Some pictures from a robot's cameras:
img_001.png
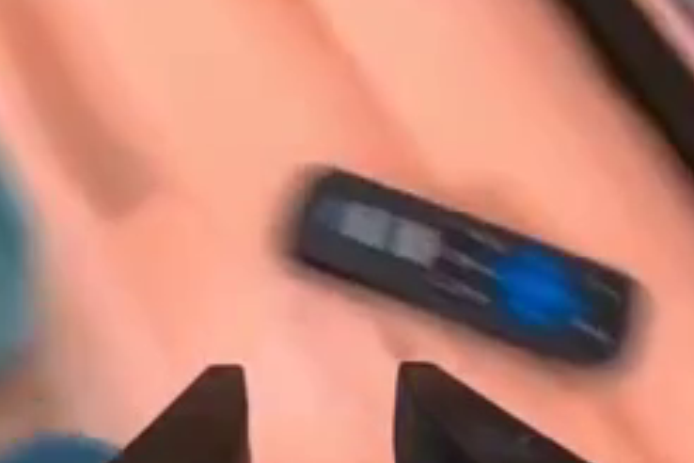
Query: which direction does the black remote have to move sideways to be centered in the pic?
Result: left
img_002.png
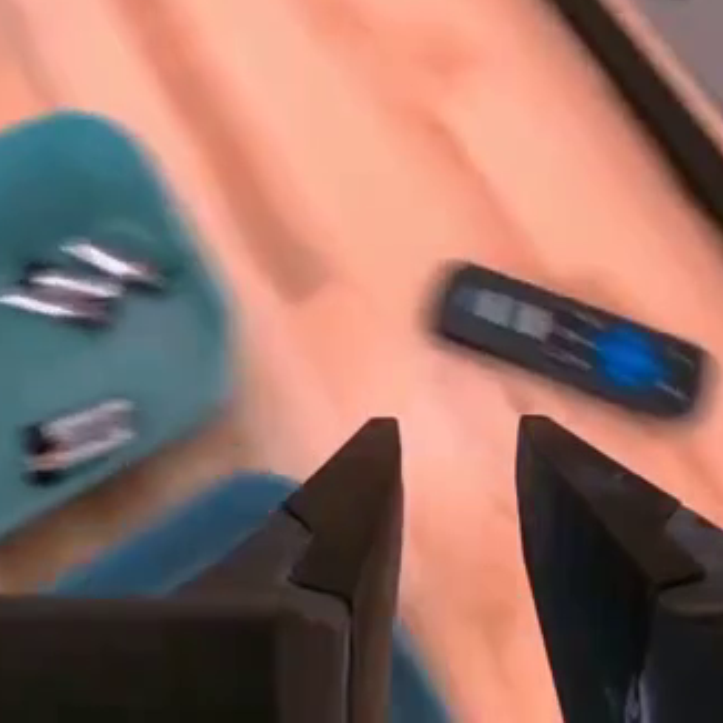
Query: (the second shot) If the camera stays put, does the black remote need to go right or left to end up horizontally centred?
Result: left
